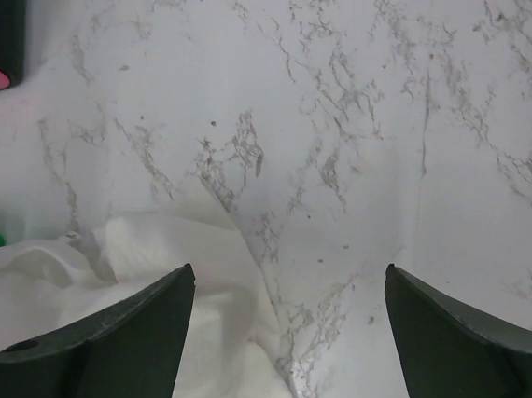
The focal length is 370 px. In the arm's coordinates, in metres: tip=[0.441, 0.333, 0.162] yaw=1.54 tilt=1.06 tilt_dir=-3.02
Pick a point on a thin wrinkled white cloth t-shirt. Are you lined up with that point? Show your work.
Thin wrinkled white cloth t-shirt: at (184, 235)
Where the gripper would land if lowered straight down: (339, 281)
Gap right in the picture ≈ -0.116 m
Gap up in the picture ≈ 0.036 m
Picture right, in the arm's axes = (cos(yaw), sin(yaw)) = (cos(1.54), sin(1.54)) = (0.031, 1.000)
Picture up, in the arm's axes = (-sin(yaw), cos(yaw)) = (-1.000, 0.031)
Move = gap right * picture right + gap up * picture up = -0.116 * (0.031, 1.000) + 0.036 * (-1.000, 0.031) = (-0.040, -0.115) m
Goal = tip + move = (0.441, 0.333) + (-0.040, -0.115) = (0.401, 0.218) m
Distance to move = sqrt((-0.040)^2 + (-0.115)^2) = 0.122 m
Lined up (within 0.02 m)? 0.122 >= 0.02, so no
